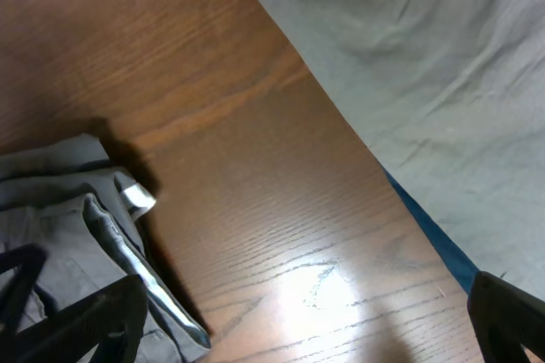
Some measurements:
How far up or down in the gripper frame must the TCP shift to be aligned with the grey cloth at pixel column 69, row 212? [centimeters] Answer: 8.6 cm down
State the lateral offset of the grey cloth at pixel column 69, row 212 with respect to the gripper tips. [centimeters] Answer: 22.7 cm to the left
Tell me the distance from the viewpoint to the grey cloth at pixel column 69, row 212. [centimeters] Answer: 31.1 cm
